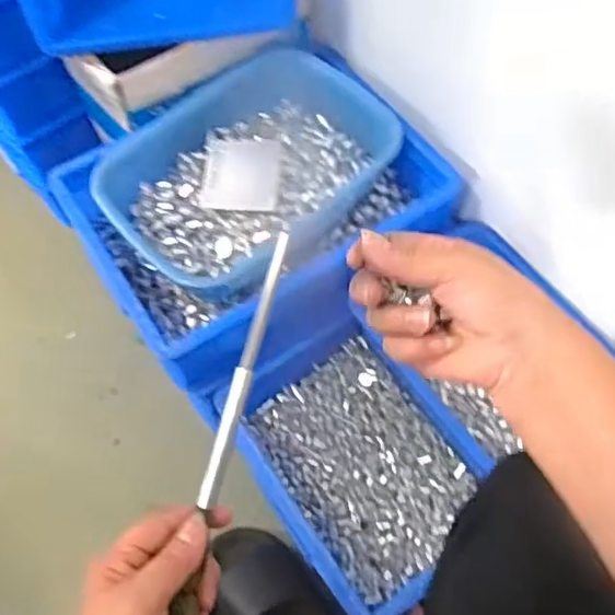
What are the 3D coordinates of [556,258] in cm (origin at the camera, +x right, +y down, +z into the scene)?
(29.5, -5.8, 77.5)

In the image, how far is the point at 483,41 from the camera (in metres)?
0.654

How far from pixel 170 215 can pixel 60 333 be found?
13.98 inches

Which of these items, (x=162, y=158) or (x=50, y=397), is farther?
(x=50, y=397)

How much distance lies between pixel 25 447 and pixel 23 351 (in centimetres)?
14.9

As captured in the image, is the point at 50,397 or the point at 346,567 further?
the point at 50,397

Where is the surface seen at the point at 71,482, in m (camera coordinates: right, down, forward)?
(-0.356, 0.264, 0.988)

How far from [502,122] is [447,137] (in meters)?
0.108

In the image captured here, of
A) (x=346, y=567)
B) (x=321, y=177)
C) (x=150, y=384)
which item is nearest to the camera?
(x=346, y=567)

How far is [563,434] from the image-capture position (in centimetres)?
35.0

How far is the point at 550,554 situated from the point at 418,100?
1.833ft

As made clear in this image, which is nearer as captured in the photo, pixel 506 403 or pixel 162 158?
pixel 506 403

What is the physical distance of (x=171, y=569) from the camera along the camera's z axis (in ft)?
1.250

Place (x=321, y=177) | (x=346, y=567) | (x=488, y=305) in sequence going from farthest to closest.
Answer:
(x=321, y=177) → (x=346, y=567) → (x=488, y=305)

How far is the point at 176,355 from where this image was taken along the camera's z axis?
68.1 cm

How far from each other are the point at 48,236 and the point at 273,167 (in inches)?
20.37

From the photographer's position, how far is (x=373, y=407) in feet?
2.735

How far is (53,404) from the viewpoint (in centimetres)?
101.7

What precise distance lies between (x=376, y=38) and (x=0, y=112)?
537 mm

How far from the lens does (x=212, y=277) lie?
762 mm

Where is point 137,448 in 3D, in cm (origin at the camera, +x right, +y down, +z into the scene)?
(-25.8, 21.3, 99.2)

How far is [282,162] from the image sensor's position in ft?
2.665

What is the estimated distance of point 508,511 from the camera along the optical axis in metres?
0.434
